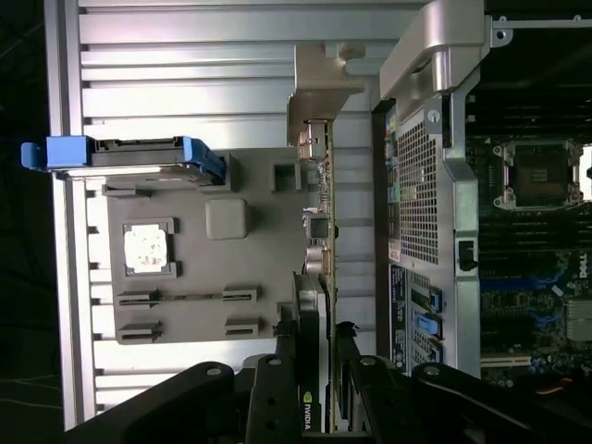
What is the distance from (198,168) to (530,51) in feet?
0.901

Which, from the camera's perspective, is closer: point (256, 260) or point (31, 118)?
point (256, 260)

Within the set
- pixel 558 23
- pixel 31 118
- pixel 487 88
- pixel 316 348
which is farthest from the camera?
pixel 31 118

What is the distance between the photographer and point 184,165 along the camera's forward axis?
25.1 cm

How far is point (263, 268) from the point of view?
40.0 cm

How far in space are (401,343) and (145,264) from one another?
284 millimetres

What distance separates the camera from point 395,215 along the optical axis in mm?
365

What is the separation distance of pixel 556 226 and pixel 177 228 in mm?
409

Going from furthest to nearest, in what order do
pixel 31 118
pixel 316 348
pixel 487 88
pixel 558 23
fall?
pixel 31 118 → pixel 487 88 → pixel 558 23 → pixel 316 348

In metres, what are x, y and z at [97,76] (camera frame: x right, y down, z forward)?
(-0.218, -0.166, 0.398)

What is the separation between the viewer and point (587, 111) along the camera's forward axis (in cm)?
38.4

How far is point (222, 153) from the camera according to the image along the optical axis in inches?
14.11

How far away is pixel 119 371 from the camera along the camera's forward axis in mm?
408

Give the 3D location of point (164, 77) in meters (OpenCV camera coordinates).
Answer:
(-0.144, -0.164, 0.398)

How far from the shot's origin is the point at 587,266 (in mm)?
394

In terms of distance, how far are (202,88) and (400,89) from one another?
21.2cm

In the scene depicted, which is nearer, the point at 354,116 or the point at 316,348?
the point at 316,348

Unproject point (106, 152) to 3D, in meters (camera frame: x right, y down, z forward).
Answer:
(-0.128, -0.051, 0.245)

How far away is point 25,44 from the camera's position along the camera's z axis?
119.3cm

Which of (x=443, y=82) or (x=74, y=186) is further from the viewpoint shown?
(x=74, y=186)

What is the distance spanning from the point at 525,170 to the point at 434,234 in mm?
197

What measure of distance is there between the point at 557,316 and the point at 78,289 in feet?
1.732

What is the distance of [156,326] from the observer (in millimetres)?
391
